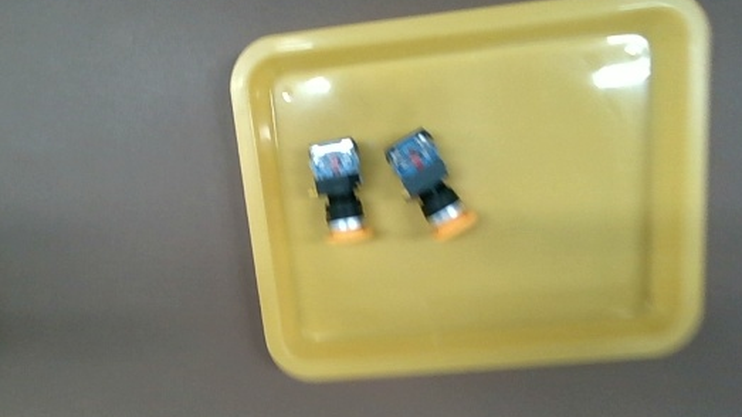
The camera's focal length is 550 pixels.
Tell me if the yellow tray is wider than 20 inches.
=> no
